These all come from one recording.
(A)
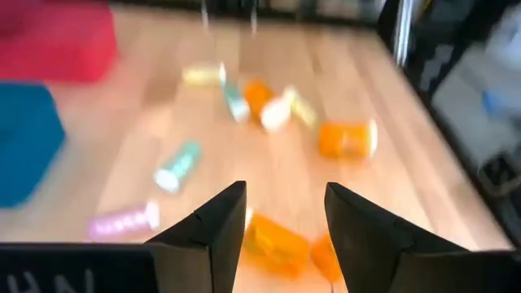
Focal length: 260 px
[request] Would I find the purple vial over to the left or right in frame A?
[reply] left
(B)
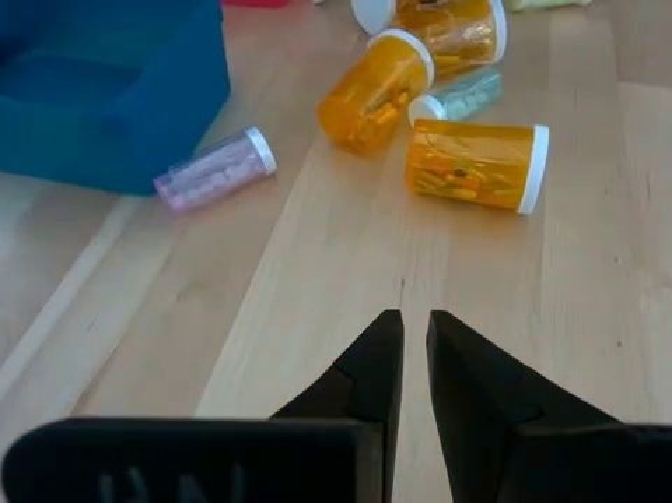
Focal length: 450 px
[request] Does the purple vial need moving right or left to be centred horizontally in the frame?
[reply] right
